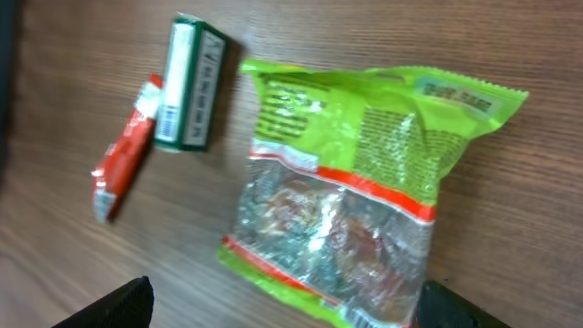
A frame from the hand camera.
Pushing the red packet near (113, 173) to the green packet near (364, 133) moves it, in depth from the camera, closer
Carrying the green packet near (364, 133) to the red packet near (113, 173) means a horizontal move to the left in the frame.
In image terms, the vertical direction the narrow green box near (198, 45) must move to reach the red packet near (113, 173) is down.
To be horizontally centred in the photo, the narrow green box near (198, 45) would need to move right.
